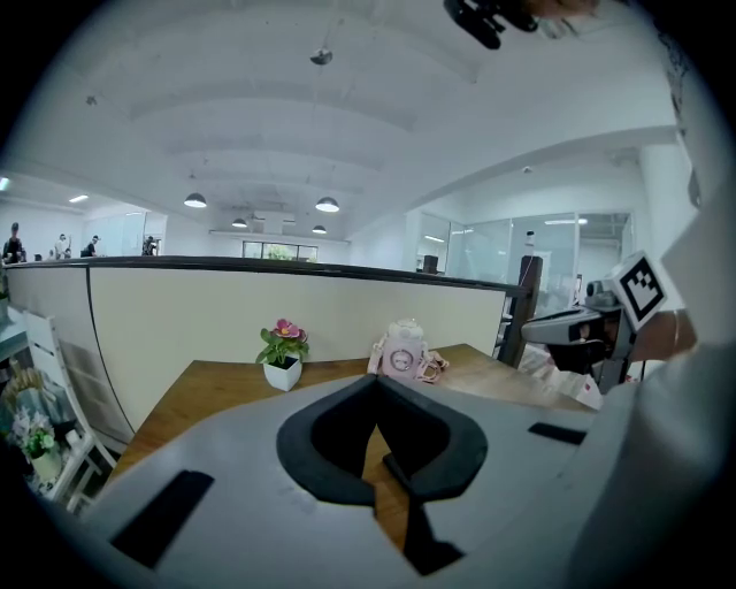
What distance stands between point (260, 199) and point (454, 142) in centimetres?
503.4

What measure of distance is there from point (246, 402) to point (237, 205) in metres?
6.075

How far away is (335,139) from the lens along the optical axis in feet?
8.752

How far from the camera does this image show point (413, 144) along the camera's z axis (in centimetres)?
243.8

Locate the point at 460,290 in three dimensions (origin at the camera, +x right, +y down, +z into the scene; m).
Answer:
(0.351, -0.005, 0.648)

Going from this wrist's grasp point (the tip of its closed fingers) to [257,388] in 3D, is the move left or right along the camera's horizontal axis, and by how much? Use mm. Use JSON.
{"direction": "left", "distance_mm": 273}

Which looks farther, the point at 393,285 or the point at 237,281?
the point at 393,285

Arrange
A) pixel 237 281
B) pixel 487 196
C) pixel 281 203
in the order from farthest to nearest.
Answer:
pixel 281 203 → pixel 487 196 → pixel 237 281

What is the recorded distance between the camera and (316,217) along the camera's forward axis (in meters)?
5.077

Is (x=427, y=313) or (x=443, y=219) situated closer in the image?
(x=427, y=313)

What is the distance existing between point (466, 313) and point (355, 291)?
19.50 inches

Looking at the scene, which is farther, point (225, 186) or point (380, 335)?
point (225, 186)

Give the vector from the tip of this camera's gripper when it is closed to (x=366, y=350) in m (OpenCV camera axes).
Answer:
(-0.029, 0.134, 0.423)

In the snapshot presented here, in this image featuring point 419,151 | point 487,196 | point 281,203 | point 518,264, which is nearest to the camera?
point 419,151

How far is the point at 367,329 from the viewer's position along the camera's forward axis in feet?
1.716

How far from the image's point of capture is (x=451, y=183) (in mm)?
1852

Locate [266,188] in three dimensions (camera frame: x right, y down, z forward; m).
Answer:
(-2.815, -2.743, 3.743)

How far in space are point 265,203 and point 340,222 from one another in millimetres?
2382

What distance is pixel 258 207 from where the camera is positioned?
171.02 inches

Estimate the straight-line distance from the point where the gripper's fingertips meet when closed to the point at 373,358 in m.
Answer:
0.352

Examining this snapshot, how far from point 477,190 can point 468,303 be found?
4061 millimetres

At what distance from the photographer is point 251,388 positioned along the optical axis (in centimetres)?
31.6

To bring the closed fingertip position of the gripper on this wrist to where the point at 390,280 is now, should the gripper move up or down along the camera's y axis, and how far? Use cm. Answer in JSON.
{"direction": "up", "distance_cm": 8.9}

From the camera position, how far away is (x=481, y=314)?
2.382ft

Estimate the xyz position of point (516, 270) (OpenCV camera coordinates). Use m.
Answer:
(2.701, -0.388, 2.679)

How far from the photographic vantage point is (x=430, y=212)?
342.1 centimetres

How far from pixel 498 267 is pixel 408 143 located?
2.969 metres
